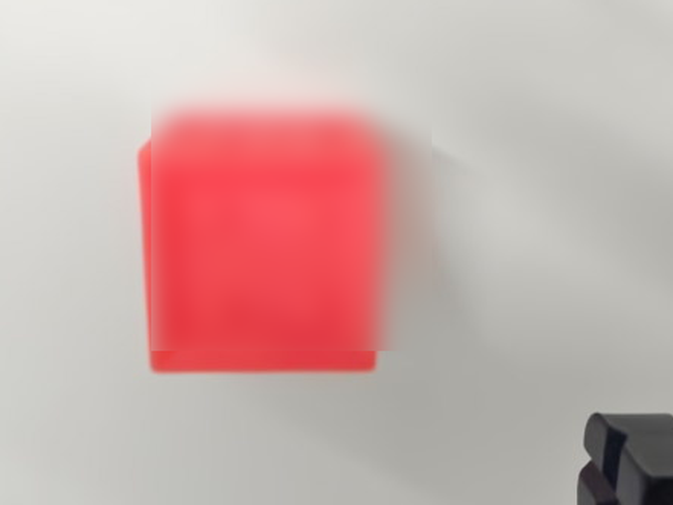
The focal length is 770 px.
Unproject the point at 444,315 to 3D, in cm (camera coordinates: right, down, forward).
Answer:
(3.2, 1.8, 23.0)

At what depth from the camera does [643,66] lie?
0.21 metres

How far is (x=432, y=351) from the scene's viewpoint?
0.23 metres

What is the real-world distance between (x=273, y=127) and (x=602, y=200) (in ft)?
0.31

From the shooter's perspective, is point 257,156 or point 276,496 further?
point 276,496

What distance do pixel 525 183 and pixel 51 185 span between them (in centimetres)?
13.2

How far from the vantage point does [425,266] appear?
0.737ft

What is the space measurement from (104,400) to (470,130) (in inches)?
5.26

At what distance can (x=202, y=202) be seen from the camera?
0.17m

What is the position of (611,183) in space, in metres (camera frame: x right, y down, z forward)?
(0.076, -0.019, 0.220)

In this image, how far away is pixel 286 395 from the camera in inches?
9.25

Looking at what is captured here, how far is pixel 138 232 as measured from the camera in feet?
0.71

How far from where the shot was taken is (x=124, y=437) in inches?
9.29

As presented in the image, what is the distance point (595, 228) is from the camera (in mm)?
224

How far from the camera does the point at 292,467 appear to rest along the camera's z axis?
0.796 feet

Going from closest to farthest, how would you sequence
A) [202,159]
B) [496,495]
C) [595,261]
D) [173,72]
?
1. [202,159]
2. [173,72]
3. [595,261]
4. [496,495]

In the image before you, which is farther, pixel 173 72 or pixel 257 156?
pixel 173 72

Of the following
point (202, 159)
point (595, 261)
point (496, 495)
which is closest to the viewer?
point (202, 159)

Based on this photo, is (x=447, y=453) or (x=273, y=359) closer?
(x=273, y=359)

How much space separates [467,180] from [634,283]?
0.06m

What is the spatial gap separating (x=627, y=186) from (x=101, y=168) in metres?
0.15

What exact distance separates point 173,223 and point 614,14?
0.13 meters

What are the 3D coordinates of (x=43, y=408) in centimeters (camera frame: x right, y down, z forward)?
(-8.9, 4.7, 23.1)
